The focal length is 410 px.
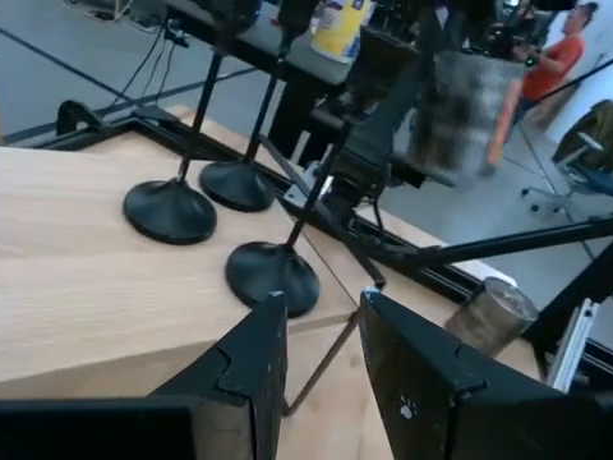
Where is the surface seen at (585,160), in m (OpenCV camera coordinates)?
(2.598, -0.649, 3.996)

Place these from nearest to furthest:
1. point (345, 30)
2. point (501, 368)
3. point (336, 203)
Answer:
1. point (501, 368)
2. point (336, 203)
3. point (345, 30)

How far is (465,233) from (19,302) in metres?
3.115

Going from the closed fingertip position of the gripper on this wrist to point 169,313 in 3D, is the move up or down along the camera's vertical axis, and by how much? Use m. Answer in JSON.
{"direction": "down", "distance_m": 0.028}

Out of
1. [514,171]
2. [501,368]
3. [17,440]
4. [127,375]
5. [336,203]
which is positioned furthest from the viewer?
[514,171]

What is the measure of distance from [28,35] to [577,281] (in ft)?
11.605

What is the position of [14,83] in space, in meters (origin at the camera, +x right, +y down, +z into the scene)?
(-1.662, -0.834, 2.242)

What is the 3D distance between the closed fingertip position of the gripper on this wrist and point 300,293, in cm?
17.0

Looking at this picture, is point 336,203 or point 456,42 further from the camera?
point 336,203

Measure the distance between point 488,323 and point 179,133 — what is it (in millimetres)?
561

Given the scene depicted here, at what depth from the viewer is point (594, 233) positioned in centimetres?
55.4

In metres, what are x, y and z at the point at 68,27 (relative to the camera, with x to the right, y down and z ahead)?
(-1.917, -1.630, 3.200)

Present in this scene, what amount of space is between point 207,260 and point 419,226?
2.681 m

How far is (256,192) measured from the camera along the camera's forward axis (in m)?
0.355

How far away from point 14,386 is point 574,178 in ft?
15.643

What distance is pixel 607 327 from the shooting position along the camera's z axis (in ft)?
8.928

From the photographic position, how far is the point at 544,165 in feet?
15.073

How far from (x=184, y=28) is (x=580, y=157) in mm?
4170

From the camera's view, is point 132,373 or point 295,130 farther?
point 295,130

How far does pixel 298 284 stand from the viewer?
28.1cm

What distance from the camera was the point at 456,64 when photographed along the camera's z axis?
35.5 cm

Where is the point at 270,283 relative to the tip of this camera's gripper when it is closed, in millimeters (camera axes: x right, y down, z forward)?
(-27, 14, 159)

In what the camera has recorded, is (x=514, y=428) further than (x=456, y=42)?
No

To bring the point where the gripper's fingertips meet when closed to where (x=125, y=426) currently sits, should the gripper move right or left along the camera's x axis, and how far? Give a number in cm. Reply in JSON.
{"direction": "left", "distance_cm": 1.9}

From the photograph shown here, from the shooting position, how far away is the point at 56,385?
184 millimetres

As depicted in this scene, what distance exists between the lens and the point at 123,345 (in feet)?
0.674

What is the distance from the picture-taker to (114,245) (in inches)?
10.11
